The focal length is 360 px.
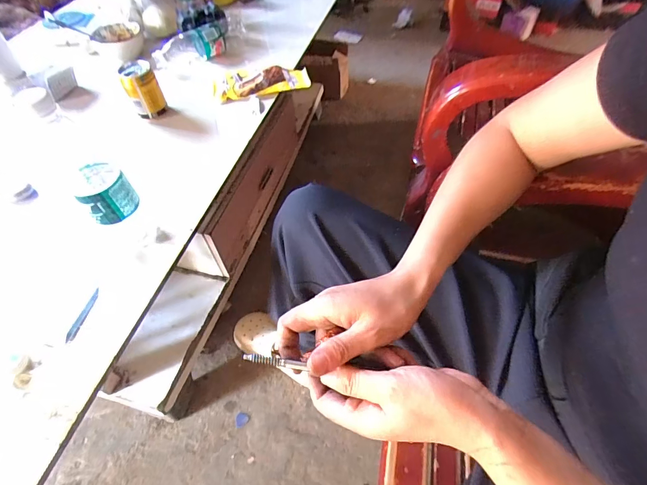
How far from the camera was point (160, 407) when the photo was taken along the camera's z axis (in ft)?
2.303

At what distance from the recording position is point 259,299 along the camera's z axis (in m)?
0.962

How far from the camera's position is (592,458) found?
0.315 meters

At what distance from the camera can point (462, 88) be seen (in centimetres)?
57.7

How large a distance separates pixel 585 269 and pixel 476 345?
0.156 meters

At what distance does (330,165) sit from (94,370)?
99.4 cm

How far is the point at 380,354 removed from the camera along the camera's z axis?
292 millimetres

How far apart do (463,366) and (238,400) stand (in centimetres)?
54.8

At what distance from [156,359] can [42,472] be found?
0.415 meters

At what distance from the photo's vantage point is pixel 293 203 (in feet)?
1.690

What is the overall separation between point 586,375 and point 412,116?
4.245 ft

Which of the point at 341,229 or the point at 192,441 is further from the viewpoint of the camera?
the point at 192,441

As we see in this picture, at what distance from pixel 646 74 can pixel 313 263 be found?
0.372 m

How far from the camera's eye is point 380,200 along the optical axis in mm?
1192

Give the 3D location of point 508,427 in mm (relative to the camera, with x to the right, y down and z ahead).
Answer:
(123, 123, 239)

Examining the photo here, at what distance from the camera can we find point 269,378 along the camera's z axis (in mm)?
831

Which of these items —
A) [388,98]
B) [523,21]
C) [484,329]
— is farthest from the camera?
[523,21]

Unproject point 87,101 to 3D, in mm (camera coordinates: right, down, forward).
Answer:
(-511, -304, 776)

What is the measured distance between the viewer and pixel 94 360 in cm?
42.6

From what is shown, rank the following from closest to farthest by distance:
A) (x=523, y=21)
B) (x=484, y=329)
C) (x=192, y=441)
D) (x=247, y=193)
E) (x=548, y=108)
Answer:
(x=548, y=108)
(x=484, y=329)
(x=192, y=441)
(x=247, y=193)
(x=523, y=21)

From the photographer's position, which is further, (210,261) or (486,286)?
(210,261)

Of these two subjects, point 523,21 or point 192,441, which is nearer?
point 192,441

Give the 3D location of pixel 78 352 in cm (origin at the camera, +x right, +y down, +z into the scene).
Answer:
(-29.5, 13.2, 43.1)
